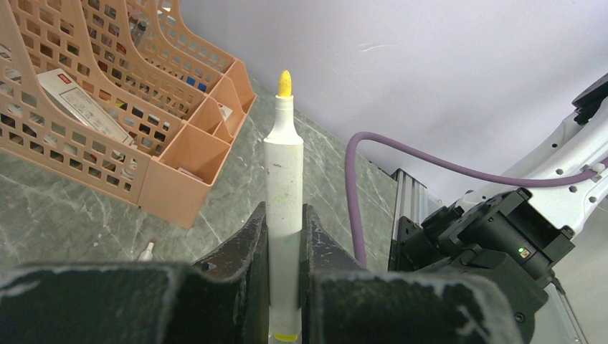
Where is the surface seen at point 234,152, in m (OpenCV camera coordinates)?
(-0.120, -0.037, 0.536)

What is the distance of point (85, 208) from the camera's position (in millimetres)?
344

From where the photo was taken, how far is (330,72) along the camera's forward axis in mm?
748

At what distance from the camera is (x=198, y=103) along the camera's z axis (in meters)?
0.458

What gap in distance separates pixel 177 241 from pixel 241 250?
322 mm

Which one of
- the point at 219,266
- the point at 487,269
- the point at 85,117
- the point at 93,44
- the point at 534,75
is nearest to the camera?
the point at 219,266

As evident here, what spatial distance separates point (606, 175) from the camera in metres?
0.273

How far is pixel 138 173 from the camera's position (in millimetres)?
340

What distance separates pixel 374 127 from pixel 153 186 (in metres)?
0.574

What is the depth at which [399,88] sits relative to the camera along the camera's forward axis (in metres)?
0.719

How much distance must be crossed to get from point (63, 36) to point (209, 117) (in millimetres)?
191

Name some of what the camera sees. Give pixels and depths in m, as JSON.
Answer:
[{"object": "white pen", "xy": [285, 186], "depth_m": 0.102}]

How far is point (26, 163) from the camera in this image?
0.344m

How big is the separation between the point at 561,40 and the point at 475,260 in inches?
23.02

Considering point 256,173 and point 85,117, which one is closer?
point 85,117

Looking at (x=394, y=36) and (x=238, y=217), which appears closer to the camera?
(x=238, y=217)

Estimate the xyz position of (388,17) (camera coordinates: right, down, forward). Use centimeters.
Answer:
(18.2, -33.2, 65.3)

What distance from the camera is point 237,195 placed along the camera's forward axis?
1.555 ft
